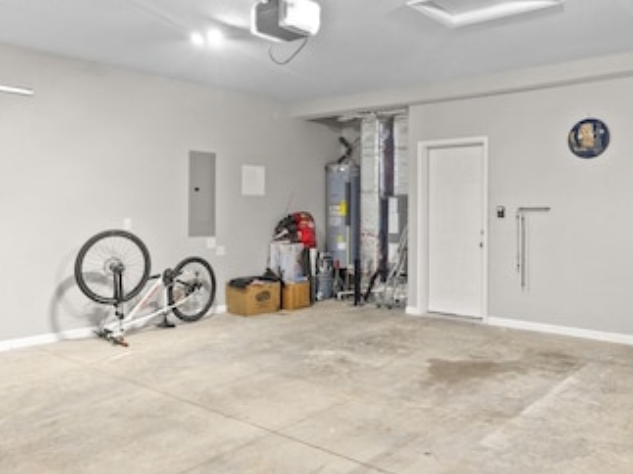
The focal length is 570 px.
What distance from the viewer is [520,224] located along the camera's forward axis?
5.98 metres

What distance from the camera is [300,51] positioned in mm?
5329

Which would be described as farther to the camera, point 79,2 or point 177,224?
point 177,224

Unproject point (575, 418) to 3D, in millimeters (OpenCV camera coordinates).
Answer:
(1595, 1108, 3448)

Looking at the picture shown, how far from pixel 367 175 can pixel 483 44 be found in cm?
291

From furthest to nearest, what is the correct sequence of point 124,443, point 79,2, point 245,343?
point 245,343 → point 79,2 → point 124,443

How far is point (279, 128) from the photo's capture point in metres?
7.68

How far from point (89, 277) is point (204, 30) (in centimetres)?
272

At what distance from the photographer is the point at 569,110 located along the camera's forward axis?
5631 millimetres

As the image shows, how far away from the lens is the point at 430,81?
21.0ft

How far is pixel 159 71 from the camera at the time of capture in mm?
6103

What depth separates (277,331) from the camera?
19.6 ft

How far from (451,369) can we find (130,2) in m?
3.68

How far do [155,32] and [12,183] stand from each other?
195 cm

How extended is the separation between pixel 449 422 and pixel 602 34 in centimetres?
343

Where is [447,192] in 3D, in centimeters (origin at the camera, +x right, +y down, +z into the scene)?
(158, -53, 666)

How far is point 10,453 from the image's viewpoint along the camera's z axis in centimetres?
313

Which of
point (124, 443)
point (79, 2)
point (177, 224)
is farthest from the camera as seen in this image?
point (177, 224)

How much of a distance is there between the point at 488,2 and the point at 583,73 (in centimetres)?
184

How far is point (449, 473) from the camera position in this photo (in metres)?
2.78

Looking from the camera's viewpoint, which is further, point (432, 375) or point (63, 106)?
point (63, 106)

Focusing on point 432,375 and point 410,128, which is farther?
point 410,128

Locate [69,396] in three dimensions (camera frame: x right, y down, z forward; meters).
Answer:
(-1.67, 1.08, 4.03)
